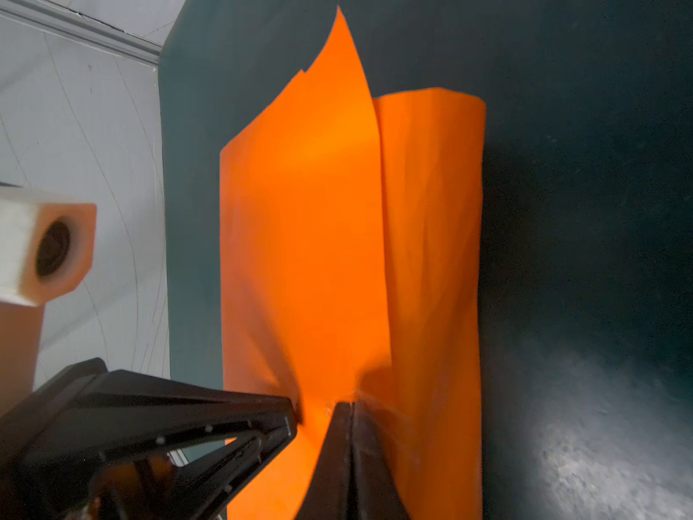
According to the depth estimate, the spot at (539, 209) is 0.128 m from the camera.
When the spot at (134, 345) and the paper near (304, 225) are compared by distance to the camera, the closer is the paper near (304, 225).
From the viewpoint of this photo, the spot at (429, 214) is 0.095 m away.
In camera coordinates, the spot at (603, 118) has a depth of 0.113 m.
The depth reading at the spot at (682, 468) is 0.101 m.
